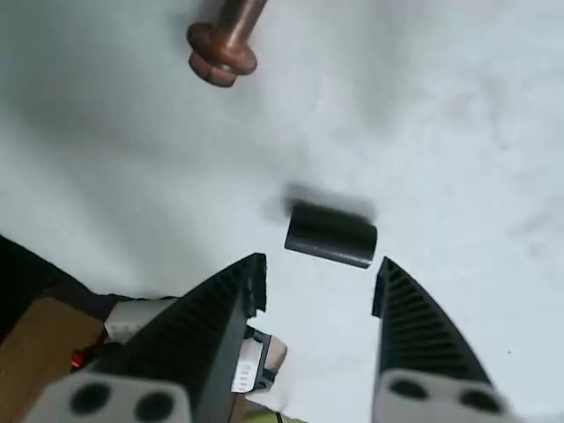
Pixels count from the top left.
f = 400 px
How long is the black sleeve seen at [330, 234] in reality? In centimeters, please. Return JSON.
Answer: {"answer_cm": 3.5}
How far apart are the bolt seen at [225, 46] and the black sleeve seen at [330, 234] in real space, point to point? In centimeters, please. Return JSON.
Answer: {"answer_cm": 8.0}
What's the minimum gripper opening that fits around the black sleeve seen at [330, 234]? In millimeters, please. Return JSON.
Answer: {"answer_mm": 20}
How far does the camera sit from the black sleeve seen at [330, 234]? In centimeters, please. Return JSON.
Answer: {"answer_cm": 15.7}
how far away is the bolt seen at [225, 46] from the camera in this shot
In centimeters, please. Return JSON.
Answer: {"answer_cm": 10.8}
